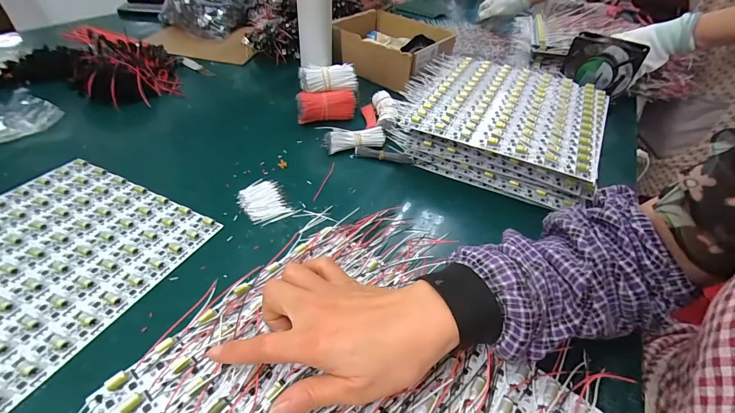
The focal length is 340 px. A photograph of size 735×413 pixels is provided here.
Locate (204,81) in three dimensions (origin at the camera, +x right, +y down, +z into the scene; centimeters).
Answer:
(-31.2, -24.0, 64.7)

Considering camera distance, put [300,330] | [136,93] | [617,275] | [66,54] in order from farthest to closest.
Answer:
[66,54]
[136,93]
[617,275]
[300,330]

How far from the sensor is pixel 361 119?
603 millimetres

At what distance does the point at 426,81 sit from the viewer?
1.826 feet

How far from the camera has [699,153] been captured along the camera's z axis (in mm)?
757

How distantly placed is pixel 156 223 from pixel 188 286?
9.8cm

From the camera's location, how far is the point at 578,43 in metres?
0.623

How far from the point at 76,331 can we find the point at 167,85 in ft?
1.552

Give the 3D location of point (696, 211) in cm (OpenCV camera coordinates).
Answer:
(23.3, 0.3, 23.9)

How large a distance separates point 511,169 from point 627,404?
0.270 m

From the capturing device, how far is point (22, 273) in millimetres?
310

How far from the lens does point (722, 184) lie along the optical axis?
229 mm

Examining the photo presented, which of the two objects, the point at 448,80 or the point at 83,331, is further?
the point at 448,80

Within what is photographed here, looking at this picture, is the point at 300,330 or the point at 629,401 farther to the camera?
the point at 629,401

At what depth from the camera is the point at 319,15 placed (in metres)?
0.753

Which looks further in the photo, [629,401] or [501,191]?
[501,191]

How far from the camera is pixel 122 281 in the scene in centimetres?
31.3

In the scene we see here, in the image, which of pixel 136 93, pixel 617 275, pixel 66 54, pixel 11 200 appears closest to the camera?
pixel 617 275

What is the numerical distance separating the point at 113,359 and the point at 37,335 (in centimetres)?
6.8

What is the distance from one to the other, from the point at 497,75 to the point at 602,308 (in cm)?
45.0

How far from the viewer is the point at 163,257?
13.31 inches

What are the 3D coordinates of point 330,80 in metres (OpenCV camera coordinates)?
(-0.060, -0.206, 0.550)

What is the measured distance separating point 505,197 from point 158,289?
41.5 centimetres
